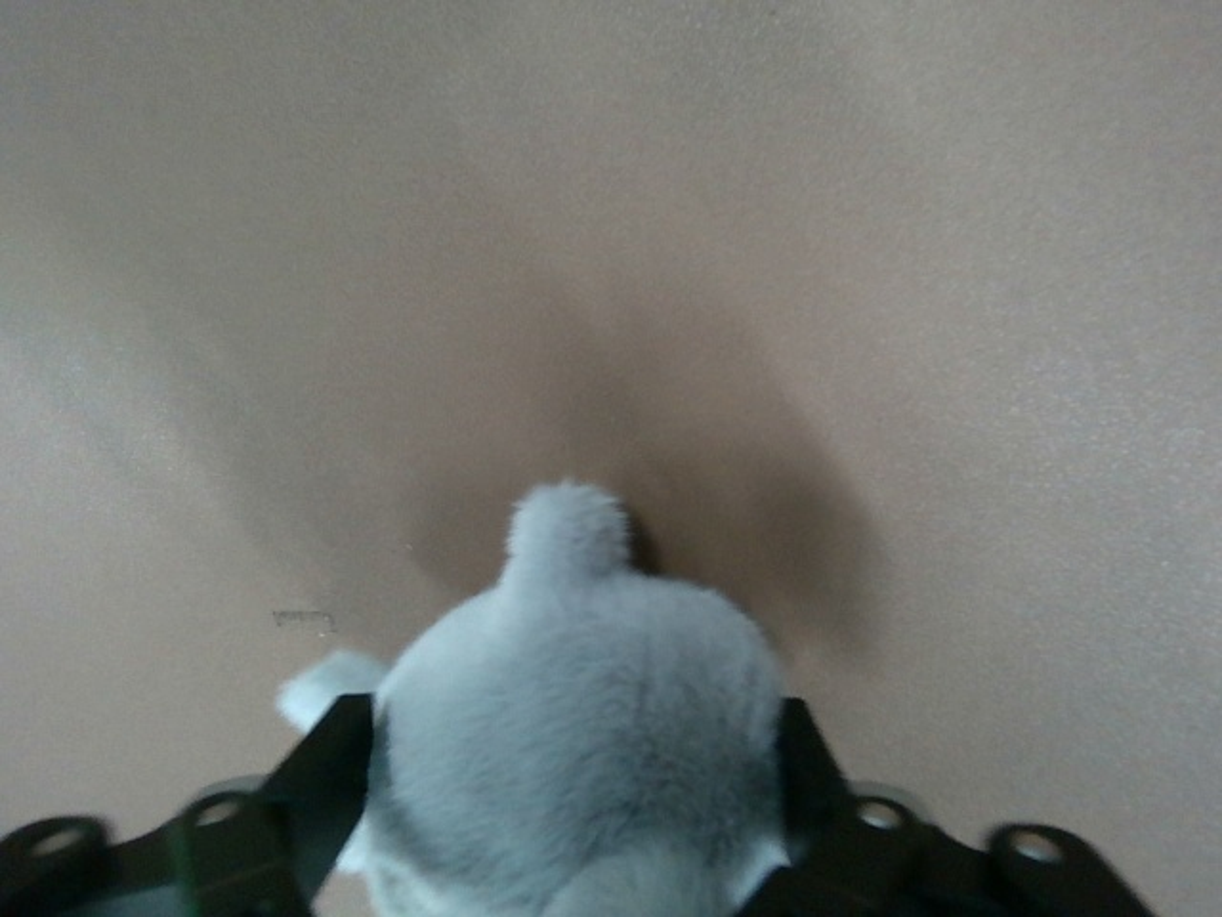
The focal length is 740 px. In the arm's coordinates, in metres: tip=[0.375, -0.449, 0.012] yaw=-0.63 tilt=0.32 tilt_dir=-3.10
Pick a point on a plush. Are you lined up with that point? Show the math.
Plush: pixel (575, 763)
Spot straight below the gripper: (589, 708)
Gap right in the image ≈ 0.013 m
Gap up in the image ≈ 0.026 m, after correcting for the viewing angle (in raw pixels, the point is below the landing spot)
Image right, in the arm's axes = (cos(yaw), sin(yaw)) = (cos(-0.63), sin(-0.63)) = (0.808, -0.589)
Image up, in the arm's axes = (-sin(yaw), cos(yaw)) = (0.589, 0.808)
Move = gap right × image right + gap up × image up = 0.013 × (0.808, -0.589) + 0.026 × (0.589, 0.808) = (0.026, 0.013) m
Goal = tip + move = (0.375, -0.449) + (0.026, 0.013) = (0.401, -0.436) m
Length of the move = √(0.026² + 0.013²) = 0.029 m
Lined up (within 0.02 m)? 0.029 ≥ 0.02, so no
